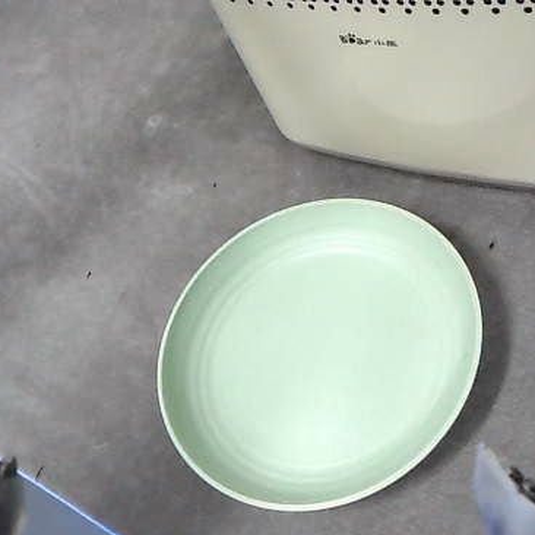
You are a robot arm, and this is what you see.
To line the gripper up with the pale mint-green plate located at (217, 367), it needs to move 1.0 inches left.
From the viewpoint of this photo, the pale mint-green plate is 16.8 inches away.
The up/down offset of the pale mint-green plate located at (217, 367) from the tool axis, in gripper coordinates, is 3.7 inches down.
